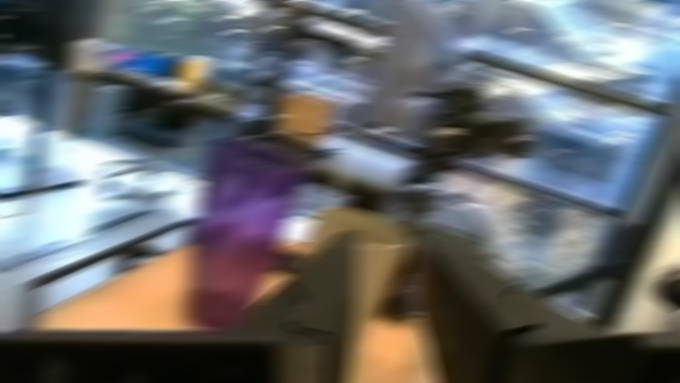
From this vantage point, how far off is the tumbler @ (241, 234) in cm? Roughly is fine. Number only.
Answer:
35
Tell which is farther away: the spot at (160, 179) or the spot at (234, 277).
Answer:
spot at (160, 179)
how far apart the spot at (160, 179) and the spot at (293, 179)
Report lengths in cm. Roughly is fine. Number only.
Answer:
331
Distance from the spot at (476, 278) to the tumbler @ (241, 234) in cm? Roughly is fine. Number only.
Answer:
29
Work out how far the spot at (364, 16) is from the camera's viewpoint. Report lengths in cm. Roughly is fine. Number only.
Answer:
319
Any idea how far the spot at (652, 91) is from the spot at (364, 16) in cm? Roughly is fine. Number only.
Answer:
218
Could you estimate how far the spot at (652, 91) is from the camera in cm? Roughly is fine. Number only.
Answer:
303
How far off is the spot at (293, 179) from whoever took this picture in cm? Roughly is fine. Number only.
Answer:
35
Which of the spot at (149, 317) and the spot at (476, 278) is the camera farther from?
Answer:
spot at (149, 317)
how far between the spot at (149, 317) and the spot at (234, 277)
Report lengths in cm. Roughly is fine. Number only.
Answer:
8
